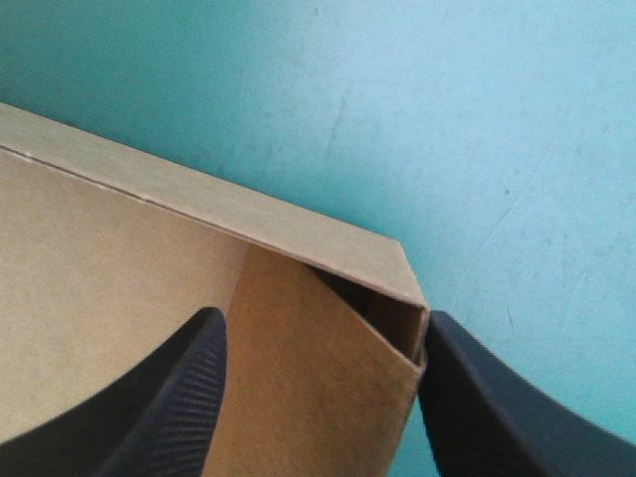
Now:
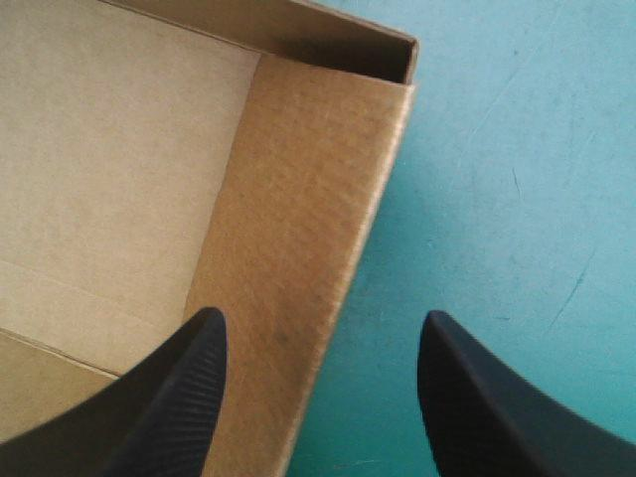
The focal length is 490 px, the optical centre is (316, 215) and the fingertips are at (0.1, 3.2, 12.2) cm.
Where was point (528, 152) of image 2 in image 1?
[522, 291]
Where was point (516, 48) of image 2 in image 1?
[507, 188]
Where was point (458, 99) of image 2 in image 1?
[450, 237]
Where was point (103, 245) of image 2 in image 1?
[86, 389]
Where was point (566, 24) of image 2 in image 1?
[556, 166]
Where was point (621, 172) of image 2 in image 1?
[613, 312]
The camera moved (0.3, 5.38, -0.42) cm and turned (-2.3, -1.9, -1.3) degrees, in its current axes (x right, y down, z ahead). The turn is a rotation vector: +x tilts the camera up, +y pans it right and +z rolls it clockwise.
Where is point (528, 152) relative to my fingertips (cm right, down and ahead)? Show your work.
Match in image 1: (522, 291)
Lens distortion: small
Corrected for the turn = (522, 291) rotated by (2.3, 1.9, 1.3) degrees = (539, 277)
Parallax in y = 277 - 152 = 125 px
Pixels from centre = 277 - 215 = 62 px
Depth = (focal length · move down - pixels from centre · move ahead) / parallax = (490 · 5.38 - 62 · (-0.42)) / 125 = (2636.2 - (-26.04)) / 125 = 2662.24 / 125 = 21.3 cm
Right of the camera ≈ 9.1 cm
Down from the camera ≈ -2.7 cm
Offset = (right, down, depth) - fingertips = (9.1, -2.7, 21.3) - (0.1, 3.2, 12.2) = (9.0, -5.9, 9.1) cm
If I closed now, would that point be between the fingertips? no
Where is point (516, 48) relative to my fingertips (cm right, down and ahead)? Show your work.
Match in image 1: (507, 188)
Lens distortion: small
Corrected for the turn = (507, 188) rotated by (2.3, 1.9, 1.3) degrees = (527, 172)
Parallax in y = 172 - 48 = 124 px
Pixels from centre = 172 - 215 = -43 px
Depth = (focal length · move down - pixels from centre · move ahead) / parallax = (490 · 5.38 - (-43) · (-0.42)) / 124 = (2636.2 - 18.06) / 124 = 2618.14 / 124 = 21.1 cm
Right of the camera = (x - centre x) · depth / focal length = (516 - 316) · 21.1 / 490 = 8.6 cm
Down from the camera = (y - centre y) · depth / focal length = (48 - 215) · 21.1 / 490 = -7.2 cm
Offset = (right, down, depth) - fingertips = (8.6, -7.2, 21.1) - (0.1, 3.2, 12.2) = (8.5, -10.4, 8.9) cm
If I closed now, would that point be between the fingertips? no
